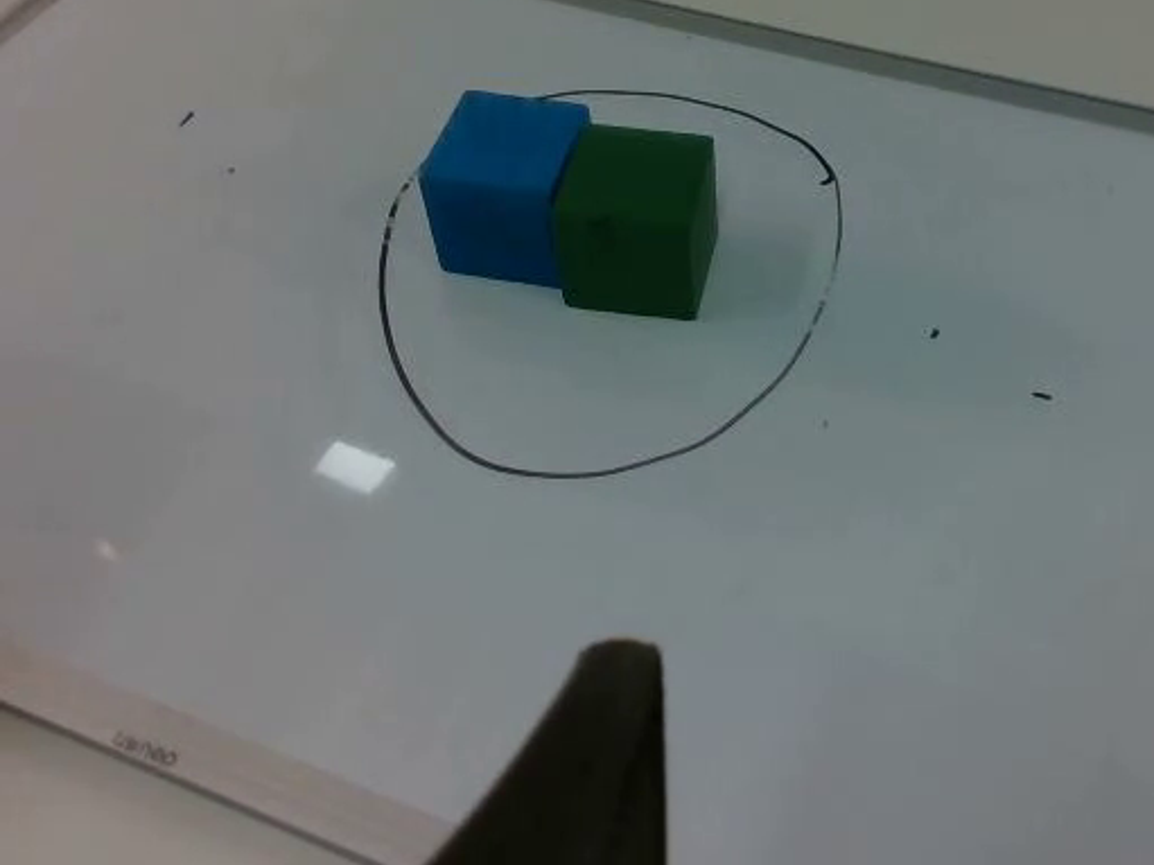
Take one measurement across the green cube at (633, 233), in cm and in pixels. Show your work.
Real size ≈ 6.6 cm
Opposite edges: (625, 312), (645, 131)
Apparent size = √((645 − 625)² + (312 − 131)²) = 182 px
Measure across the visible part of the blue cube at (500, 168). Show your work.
Real size ≈ 6.6 cm
Opposite edges: (483, 274), (512, 98)
Apparent size = √((512 − 483)² + (274 − 98)²) = 178 px
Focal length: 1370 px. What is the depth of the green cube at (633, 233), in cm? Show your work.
Distance = focal length × real size / apparent size = 1370 × 6.6 / 182 = 49.7 cm
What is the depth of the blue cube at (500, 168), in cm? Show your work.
Distance = focal length × real size / apparent size = 1370 × 6.6 / 178 = 50.8 cm
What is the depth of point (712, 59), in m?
0.617
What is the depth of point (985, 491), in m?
0.454
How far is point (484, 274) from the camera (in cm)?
52.2
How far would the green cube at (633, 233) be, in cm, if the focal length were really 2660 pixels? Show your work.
Distance = focal length × real size / apparent size = 2660 × 6.6 / 182 = 96.5 cm
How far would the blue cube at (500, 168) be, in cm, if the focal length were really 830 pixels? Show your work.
Distance = focal length × real size / apparent size = 830 × 6.6 / 178 = 30.8 cm
